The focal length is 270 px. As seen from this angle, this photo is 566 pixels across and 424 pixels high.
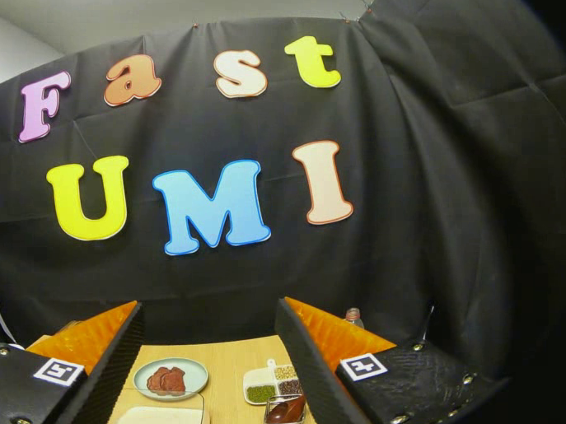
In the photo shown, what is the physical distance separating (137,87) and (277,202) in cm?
68.4

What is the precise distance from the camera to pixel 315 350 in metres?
0.095

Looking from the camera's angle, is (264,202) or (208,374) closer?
(208,374)

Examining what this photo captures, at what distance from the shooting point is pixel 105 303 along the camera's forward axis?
0.719 meters

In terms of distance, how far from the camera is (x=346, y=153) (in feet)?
3.000

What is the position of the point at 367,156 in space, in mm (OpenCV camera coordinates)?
(319, -220, 925)

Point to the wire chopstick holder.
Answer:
[286,417]

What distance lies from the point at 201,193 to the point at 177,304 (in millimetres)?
432

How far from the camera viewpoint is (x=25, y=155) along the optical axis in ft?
1.948

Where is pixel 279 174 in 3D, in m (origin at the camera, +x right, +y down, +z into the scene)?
(-0.008, -0.139, 0.862)

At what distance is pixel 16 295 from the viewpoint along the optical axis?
0.586 meters

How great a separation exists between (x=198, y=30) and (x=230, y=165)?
0.705 meters

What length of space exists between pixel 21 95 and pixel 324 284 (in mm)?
1466

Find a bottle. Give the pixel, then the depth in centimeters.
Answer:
(353,316), 53.4 centimeters

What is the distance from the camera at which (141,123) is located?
2.456ft

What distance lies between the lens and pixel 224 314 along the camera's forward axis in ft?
2.712

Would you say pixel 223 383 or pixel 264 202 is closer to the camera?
pixel 223 383

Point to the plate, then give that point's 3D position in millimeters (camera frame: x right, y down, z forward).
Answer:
(170, 379), at (-246, 512, 523)

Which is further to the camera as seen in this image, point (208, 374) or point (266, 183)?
point (266, 183)

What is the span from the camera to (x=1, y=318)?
54.8cm
